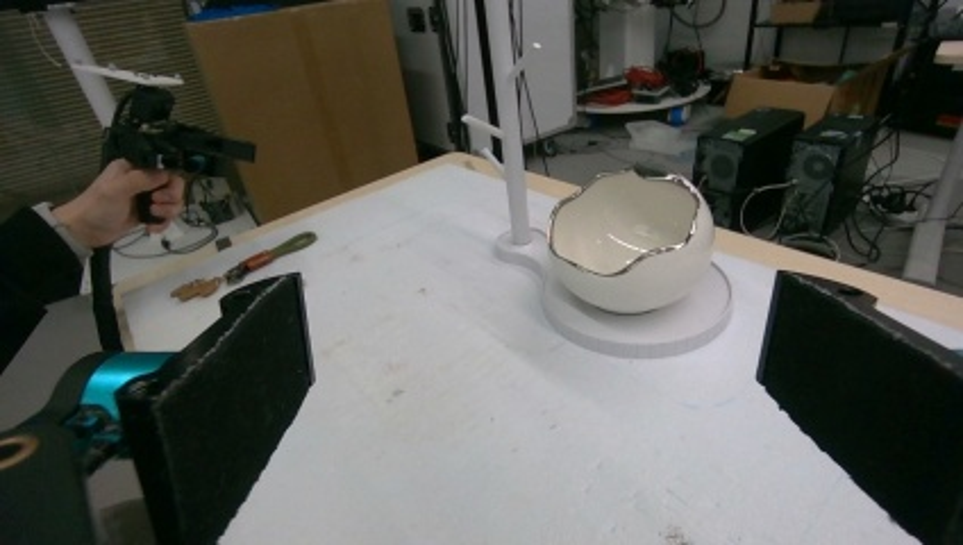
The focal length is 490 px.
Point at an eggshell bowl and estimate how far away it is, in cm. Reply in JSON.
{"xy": [630, 228], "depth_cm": 44.1}
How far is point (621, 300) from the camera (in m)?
0.384
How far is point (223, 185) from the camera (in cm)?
240.9
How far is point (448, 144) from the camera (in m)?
2.406
